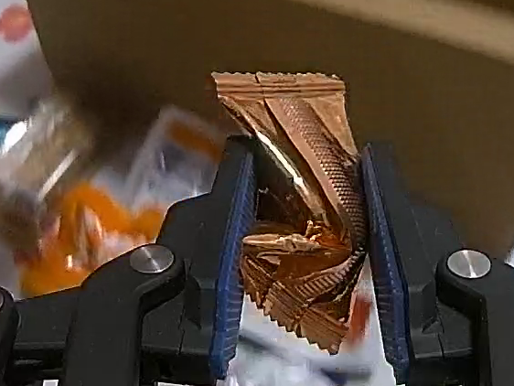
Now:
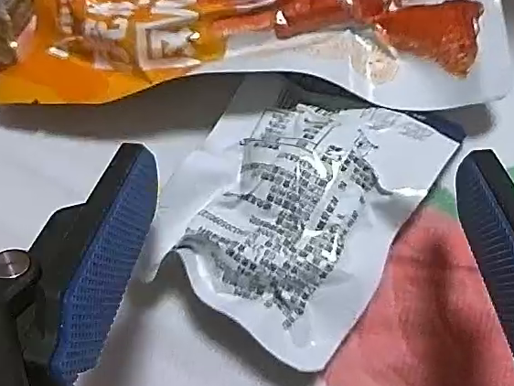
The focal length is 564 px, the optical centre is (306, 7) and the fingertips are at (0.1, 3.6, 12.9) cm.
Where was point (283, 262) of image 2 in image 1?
out of view
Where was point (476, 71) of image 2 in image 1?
[360, 344]
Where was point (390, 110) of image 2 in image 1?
[295, 360]
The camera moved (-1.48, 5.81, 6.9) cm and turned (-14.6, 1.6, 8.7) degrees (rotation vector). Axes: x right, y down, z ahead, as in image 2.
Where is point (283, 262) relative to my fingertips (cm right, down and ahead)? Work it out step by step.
Match in image 1: out of view, so can't triangulate
Estimated depth ≈ 11.7 cm
Right of the camera ≈ -0.5 cm
Down from the camera ≈ 5.7 cm
Offset = (right, down, depth) − fingertips = (-0.5, 5.7, 11.7) − (0.1, 3.6, 12.9) = (-0.6, 2.1, -1.2) cm
Is that point where the fingertips would close? maybe
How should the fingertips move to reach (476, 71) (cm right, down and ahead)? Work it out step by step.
Match in image 1: (360, 344)
Lens distortion: too large to triangulate
Estimated depth ≈ 14.7 cm
Right of the camera ≈ 4.6 cm
Down from the camera ≈ 1.8 cm
Offset = (right, down, depth) − fingertips = (4.6, 1.8, 14.7) − (0.1, 3.6, 12.9) = (4.5, -1.8, 1.8) cm
Is that point where the fingertips would close? no
